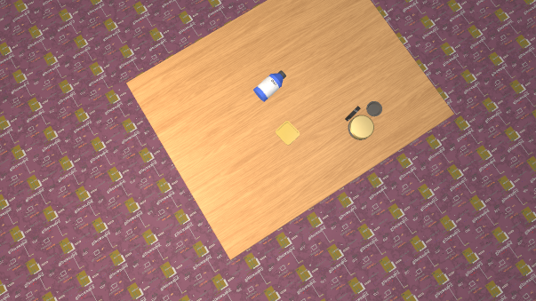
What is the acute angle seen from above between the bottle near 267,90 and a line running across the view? 43 degrees
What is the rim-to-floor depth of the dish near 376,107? 1 cm
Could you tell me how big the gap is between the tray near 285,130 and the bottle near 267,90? 10 cm
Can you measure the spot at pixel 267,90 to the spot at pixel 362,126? 35 cm
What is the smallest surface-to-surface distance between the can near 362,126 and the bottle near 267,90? 27 cm
